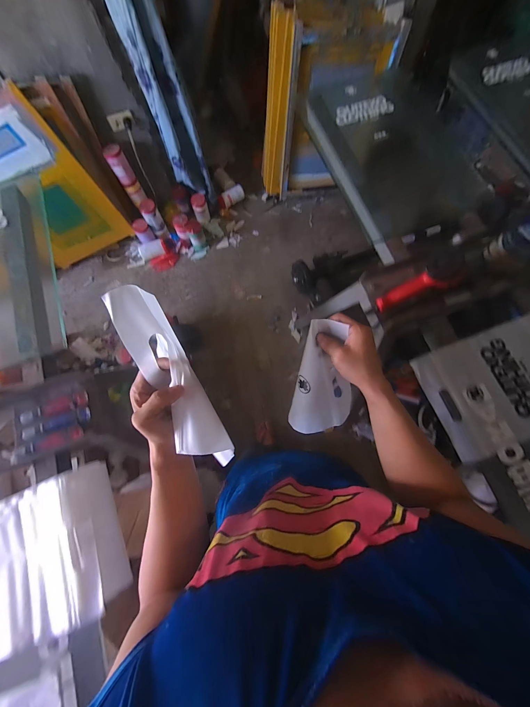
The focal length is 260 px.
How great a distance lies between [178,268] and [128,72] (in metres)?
0.873

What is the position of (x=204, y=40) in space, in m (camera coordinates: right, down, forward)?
(-0.394, -2.027, 1.698)

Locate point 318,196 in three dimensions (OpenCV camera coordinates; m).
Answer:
(0.356, -1.041, 1.734)

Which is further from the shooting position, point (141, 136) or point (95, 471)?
point (141, 136)

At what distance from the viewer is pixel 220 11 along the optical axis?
1582 mm

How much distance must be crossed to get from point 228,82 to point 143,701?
8.450 feet

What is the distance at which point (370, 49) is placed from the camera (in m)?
1.188

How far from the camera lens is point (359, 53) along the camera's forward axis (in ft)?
3.900

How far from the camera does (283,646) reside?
17.6 cm

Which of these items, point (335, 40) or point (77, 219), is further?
point (77, 219)

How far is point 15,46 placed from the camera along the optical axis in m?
0.957

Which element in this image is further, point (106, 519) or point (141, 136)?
point (141, 136)

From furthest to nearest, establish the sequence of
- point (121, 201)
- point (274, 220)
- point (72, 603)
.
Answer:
point (274, 220) → point (121, 201) → point (72, 603)

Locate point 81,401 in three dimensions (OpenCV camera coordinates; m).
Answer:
(-0.425, 0.111, 0.606)

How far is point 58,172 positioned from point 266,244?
1.123 meters

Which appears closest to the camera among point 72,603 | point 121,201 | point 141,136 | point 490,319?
point 72,603

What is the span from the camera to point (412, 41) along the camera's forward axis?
50.73 inches

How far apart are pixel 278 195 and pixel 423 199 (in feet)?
2.857

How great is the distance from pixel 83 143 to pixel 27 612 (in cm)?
172.6

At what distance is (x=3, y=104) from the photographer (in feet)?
3.417

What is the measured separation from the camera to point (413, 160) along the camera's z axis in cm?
149.5

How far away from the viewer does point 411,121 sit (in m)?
1.426

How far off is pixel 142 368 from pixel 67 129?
4.975 feet
